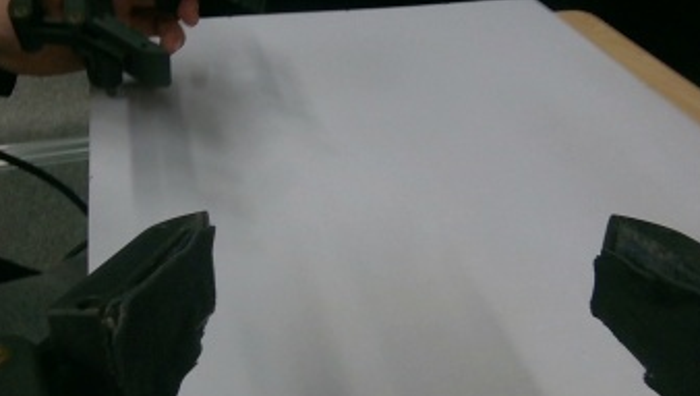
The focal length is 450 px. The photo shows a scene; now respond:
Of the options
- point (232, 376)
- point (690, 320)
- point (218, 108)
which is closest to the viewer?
point (690, 320)

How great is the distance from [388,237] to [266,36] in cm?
26.2

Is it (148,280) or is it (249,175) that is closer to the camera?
(148,280)

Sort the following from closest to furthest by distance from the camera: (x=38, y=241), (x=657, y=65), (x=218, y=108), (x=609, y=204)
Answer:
(x=609, y=204)
(x=218, y=108)
(x=657, y=65)
(x=38, y=241)

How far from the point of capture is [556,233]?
29.5 centimetres

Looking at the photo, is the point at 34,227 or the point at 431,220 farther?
the point at 34,227

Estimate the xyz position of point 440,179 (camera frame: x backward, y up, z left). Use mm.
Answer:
(-321, 13, -64)

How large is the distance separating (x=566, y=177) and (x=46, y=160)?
4.253 ft

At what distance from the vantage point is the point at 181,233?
0.271ft

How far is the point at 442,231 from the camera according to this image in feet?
0.946

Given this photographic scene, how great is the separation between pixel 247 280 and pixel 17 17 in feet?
0.559

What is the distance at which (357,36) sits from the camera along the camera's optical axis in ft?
1.489

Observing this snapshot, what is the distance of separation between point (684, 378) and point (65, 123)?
152.7cm

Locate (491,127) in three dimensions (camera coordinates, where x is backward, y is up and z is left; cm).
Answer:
(-36.9, 5.8, -11.6)

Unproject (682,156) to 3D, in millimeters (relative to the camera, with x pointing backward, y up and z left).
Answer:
(-366, 34, -275)

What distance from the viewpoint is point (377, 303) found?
24.8cm

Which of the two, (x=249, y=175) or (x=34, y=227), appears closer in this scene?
(x=249, y=175)

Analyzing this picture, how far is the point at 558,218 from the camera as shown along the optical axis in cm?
30.5

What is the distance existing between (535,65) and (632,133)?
0.381 ft

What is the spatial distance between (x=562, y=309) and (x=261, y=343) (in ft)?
0.555

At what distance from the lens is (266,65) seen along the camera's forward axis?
40.4 cm

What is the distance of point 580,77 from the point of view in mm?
438

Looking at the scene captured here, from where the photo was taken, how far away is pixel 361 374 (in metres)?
0.220
